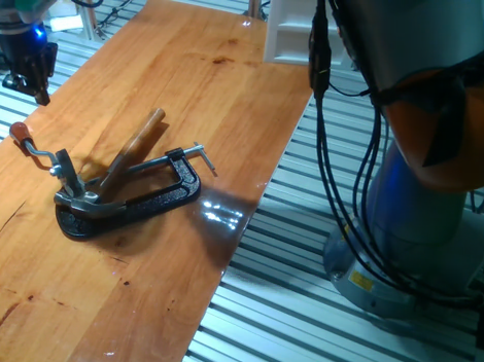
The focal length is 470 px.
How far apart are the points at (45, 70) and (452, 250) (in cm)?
68.8
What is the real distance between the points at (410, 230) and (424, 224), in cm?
2.0
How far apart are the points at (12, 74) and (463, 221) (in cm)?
70.2
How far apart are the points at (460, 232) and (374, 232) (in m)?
0.11
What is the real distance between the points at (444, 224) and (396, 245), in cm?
6.7
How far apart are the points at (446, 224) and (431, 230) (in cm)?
2.1
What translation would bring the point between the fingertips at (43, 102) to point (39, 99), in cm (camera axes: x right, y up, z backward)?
0.1, 0.1, 2.7
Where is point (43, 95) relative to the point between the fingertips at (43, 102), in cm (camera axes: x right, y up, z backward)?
0.8, 0.8, 2.7
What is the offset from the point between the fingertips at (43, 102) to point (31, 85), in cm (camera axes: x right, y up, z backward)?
-0.7, 2.0, 4.9
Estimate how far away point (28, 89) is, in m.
0.78
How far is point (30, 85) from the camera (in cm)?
80.8
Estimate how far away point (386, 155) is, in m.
0.69
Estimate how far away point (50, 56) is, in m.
0.82
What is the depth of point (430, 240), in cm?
65.2
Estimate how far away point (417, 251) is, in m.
0.66
